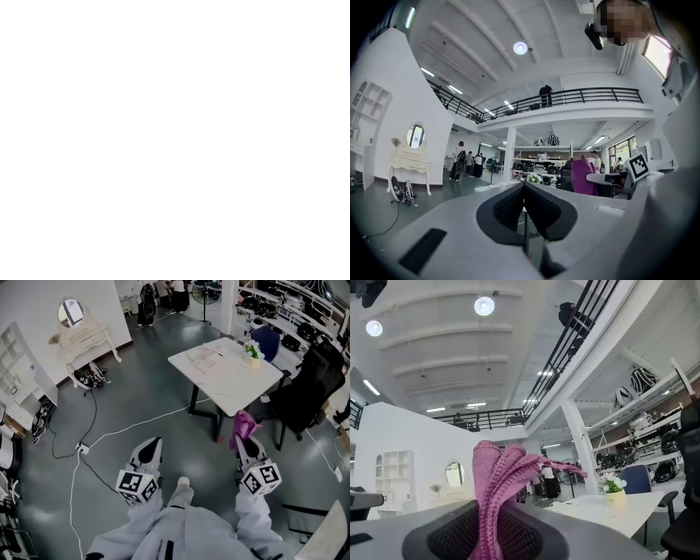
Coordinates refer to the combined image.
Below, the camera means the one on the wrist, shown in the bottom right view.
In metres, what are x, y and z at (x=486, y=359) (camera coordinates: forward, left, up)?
(5.752, 1.742, 3.000)

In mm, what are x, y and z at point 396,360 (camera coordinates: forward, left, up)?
(3599, 5455, 3030)

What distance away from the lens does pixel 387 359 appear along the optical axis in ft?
10.766

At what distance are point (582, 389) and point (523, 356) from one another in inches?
123.24

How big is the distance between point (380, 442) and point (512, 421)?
489.3 centimetres

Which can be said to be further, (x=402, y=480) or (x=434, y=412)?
(x=434, y=412)

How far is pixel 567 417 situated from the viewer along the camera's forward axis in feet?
9.662

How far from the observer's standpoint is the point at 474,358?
5.503m

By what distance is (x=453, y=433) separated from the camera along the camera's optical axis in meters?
2.755

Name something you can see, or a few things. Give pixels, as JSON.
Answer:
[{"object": "cloth", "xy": [492, 493]}]

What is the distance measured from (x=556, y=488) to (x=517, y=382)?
4.967m

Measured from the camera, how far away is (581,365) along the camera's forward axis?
2.388 m

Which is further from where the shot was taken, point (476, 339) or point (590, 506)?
point (476, 339)

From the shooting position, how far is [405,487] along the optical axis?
166.5 centimetres

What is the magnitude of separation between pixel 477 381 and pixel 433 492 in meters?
6.175

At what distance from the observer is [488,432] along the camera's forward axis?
4694 millimetres

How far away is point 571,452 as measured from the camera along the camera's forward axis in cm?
671.9
